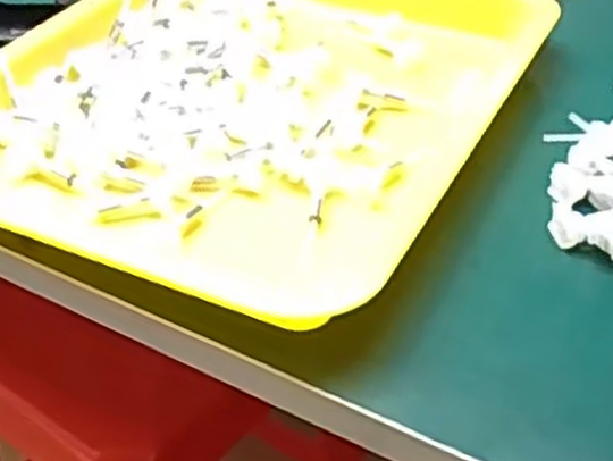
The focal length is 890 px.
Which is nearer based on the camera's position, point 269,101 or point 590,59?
point 269,101

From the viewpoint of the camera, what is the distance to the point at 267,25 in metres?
0.56

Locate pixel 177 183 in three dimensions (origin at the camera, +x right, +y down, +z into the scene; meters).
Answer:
(-0.061, -0.022, 0.421)

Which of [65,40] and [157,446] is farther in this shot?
[157,446]

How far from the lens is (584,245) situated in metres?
0.40

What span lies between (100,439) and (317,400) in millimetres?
375

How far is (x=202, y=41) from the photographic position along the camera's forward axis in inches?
20.82

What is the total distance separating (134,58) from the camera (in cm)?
51.3

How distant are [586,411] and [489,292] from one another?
70 mm

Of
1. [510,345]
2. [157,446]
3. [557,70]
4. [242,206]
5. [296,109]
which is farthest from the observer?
[157,446]

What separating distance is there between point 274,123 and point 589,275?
17.2cm

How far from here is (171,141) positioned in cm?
44.1

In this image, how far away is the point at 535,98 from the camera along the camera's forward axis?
0.50m

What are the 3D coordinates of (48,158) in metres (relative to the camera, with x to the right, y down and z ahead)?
(-0.128, -0.036, 0.438)

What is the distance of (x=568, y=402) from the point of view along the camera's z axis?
0.33m

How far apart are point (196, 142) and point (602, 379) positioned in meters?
0.22

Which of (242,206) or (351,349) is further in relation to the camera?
(242,206)

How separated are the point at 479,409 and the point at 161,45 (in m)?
0.30

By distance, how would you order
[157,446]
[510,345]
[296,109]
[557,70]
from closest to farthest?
[510,345]
[296,109]
[557,70]
[157,446]

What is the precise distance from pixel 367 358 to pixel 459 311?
0.153 ft

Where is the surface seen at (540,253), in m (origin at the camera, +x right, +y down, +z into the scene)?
(0.104, 0.010, 0.400)

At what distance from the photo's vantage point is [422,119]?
18.88 inches

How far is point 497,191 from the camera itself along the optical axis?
43.5 centimetres
